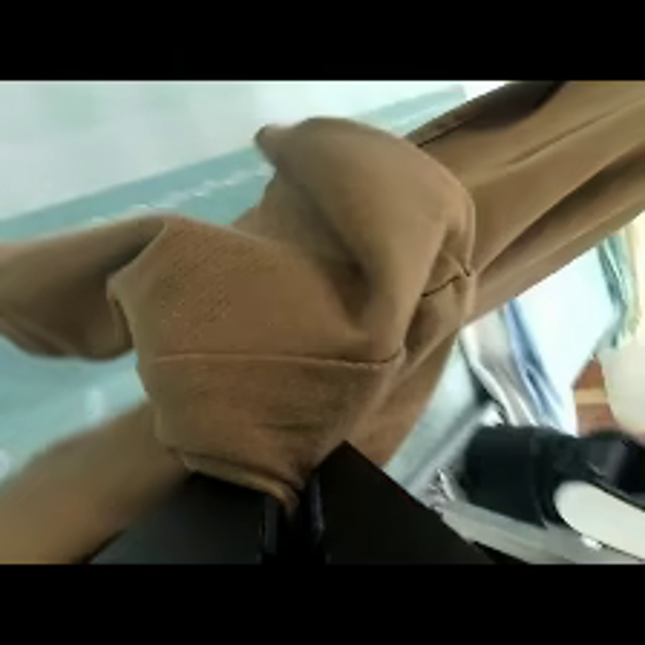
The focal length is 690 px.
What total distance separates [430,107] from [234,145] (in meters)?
0.302

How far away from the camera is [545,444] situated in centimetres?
59.5

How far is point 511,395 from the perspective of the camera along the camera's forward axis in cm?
75.7

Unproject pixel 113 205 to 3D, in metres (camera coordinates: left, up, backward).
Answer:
(0.119, 0.082, -0.442)

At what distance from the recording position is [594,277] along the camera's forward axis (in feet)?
3.373

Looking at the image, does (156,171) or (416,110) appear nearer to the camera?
(156,171)

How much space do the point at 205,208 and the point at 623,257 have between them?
0.845m

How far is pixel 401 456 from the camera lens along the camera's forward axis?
0.618 metres

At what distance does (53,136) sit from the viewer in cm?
42.0

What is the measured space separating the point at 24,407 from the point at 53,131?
171 millimetres

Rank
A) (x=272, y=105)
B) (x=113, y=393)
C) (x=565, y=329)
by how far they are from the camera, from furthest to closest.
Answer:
(x=565, y=329) > (x=272, y=105) > (x=113, y=393)

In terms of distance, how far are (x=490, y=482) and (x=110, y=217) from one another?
41.1 centimetres

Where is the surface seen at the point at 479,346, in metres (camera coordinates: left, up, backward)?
(-0.190, -0.014, -0.735)

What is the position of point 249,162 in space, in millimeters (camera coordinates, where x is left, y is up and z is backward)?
(40, 134, -543)

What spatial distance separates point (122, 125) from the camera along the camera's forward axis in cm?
46.0

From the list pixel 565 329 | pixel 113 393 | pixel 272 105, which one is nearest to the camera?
pixel 113 393

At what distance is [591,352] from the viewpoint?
97.8 centimetres

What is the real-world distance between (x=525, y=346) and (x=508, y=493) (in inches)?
9.26

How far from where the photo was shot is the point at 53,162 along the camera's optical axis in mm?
416

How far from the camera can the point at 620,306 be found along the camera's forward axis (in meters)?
1.108

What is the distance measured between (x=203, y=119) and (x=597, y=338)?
72.5cm

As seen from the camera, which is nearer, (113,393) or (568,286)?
(113,393)

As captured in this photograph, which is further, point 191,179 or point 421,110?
point 421,110
